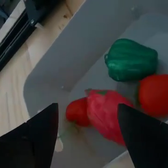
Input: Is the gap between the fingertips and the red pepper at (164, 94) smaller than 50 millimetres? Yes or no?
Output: No
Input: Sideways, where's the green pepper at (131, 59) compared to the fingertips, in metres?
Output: Close to 0.05 metres to the right.
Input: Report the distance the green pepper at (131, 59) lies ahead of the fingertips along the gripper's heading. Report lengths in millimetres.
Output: Estimated 67 millimetres.
